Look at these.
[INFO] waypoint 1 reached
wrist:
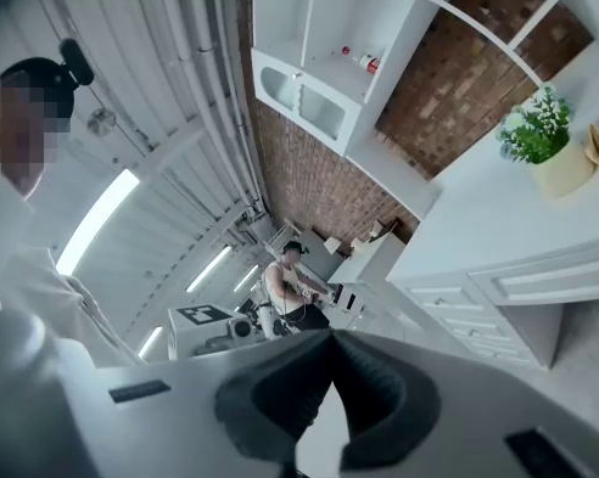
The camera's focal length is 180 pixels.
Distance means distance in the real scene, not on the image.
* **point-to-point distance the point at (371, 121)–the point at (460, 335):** 1.112 m
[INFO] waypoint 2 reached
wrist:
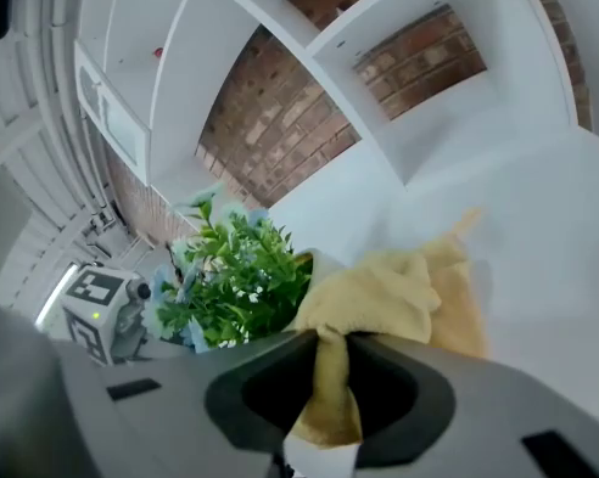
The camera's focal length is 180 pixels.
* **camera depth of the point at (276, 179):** 0.777 m
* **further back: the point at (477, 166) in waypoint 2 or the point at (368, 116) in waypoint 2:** the point at (368, 116) in waypoint 2
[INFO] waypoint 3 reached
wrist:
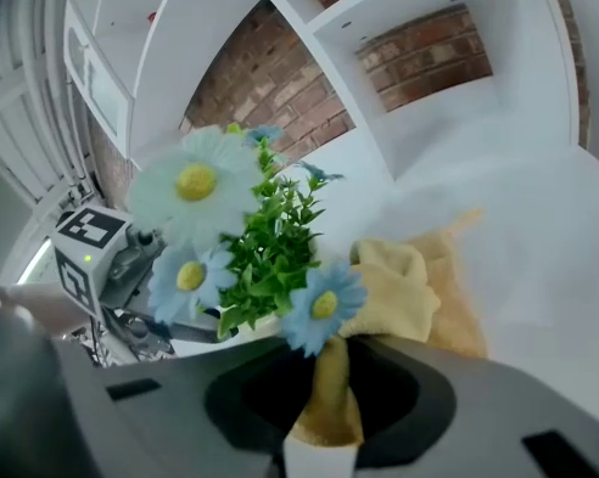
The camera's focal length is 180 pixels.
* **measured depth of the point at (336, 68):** 0.176 m
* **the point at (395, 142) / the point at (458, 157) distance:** 0.163 m
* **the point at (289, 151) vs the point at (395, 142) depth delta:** 0.307 m
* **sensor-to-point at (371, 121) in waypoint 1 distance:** 0.757 m
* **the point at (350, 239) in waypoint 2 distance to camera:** 0.310 m
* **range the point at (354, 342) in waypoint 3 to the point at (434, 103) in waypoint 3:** 0.480 m
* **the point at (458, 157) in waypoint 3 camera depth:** 0.203 m
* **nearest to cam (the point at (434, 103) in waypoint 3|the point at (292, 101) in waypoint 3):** the point at (434, 103) in waypoint 3
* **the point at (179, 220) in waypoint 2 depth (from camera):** 1.583 m
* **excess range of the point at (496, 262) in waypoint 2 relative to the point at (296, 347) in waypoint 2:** 0.028 m
